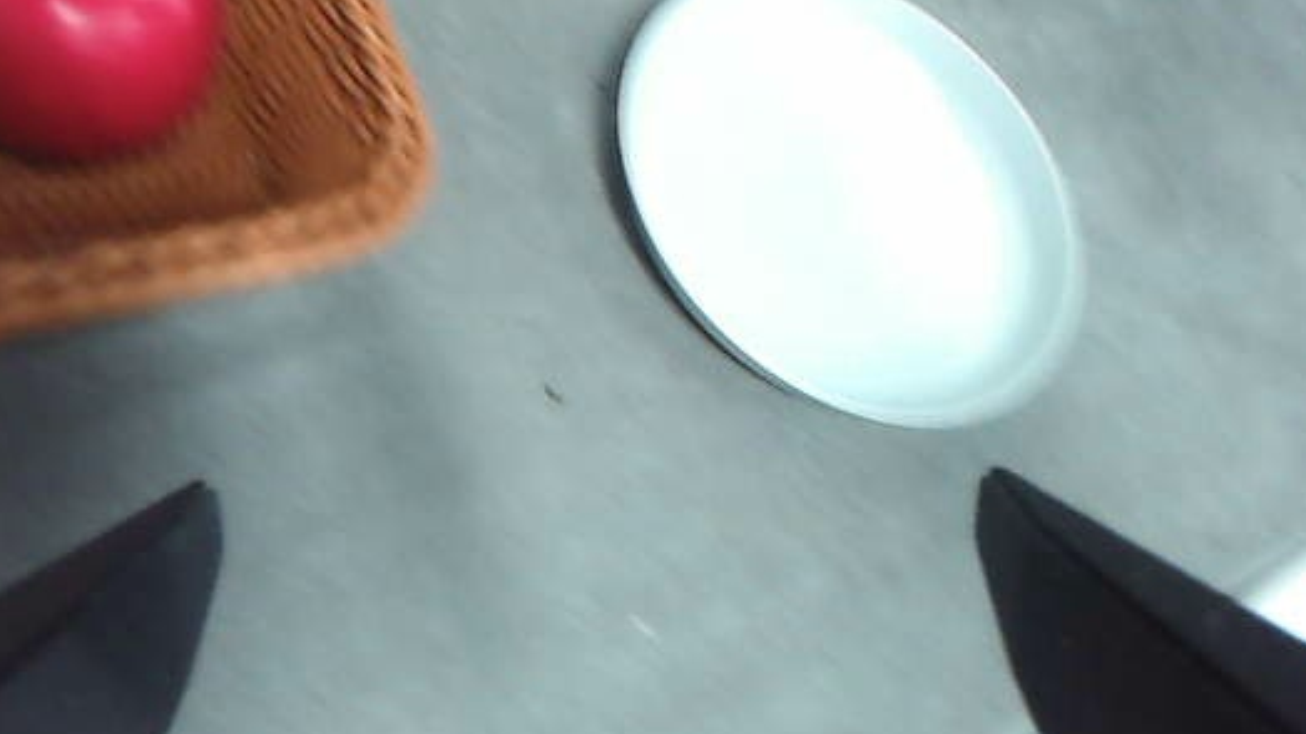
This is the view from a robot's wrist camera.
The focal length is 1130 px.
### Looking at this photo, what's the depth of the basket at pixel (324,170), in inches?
Its depth is about 12.6 in.

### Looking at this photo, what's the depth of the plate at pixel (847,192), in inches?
Its depth is about 16.9 in.

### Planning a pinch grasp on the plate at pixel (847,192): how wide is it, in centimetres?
I'd put it at 19.8 cm.

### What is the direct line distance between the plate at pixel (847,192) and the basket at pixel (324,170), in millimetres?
Around 204 mm, point to point.

